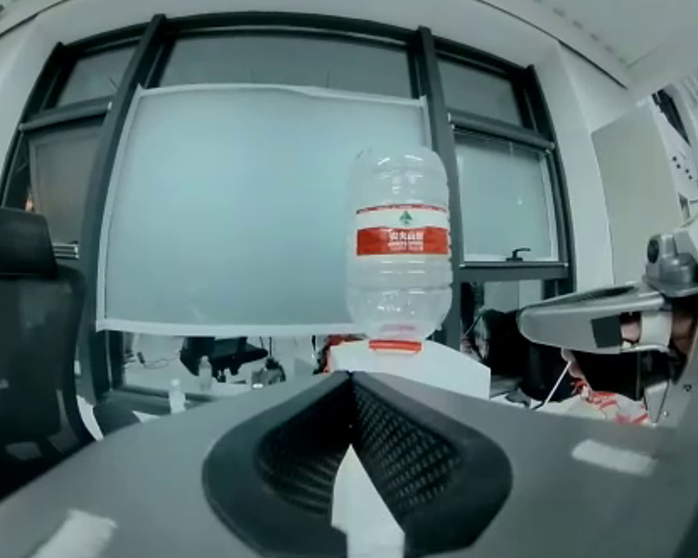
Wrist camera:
Tell me how much more distant the spot at (356, 46) is than the bottle near (402, 248). A rough figure will do.
=> 695 millimeters
Need depth of the spot at (526, 208) from the camera. A rough figure will do.
=> 1279 millimeters
Depth reading at the spot at (420, 321)? A rough figure will do.
=> 499 millimeters
Would you say the spot at (381, 277) lies more than 400 millimeters from where the camera is?
=> Yes
how far between the bottle near (402, 248) and the spot at (424, 115)
A rough figure will do.
=> 1093 millimeters
does the camera sit more than 600 millimeters from the spot at (184, 381)
=> Yes
Depth estimate for the spot at (294, 199), please. A rough figure will do.
=> 1052 millimeters
What's the camera's distance to the spot at (424, 115)? A rough figure will do.
=> 1152 millimeters
